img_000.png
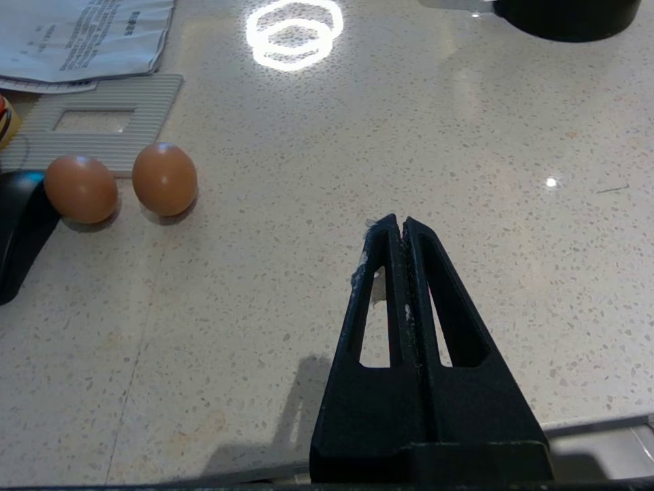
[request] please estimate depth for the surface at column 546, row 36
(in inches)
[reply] About 16.0 in.
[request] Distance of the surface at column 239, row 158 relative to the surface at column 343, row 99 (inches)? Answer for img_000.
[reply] About 4.2 in.
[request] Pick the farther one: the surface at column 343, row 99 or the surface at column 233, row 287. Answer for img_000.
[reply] The surface at column 343, row 99.
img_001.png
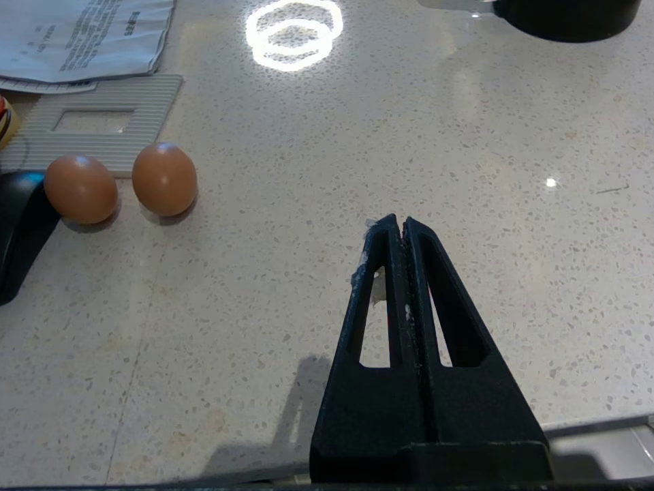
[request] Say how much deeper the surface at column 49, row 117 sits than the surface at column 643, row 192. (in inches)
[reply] About 5.1 in.
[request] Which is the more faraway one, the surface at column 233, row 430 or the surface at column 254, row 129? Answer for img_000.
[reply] The surface at column 254, row 129.
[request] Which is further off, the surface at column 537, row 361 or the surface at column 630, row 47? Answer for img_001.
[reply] The surface at column 630, row 47.
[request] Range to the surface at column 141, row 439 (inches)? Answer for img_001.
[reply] About 10.0 in.
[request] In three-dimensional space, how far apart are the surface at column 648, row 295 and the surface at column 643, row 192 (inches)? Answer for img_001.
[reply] About 3.3 in.
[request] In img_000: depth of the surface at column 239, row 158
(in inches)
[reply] About 14.4 in.
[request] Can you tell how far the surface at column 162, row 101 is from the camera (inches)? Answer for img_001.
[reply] About 16.5 in.
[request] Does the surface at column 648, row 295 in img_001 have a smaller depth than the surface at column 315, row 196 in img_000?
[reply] Yes.
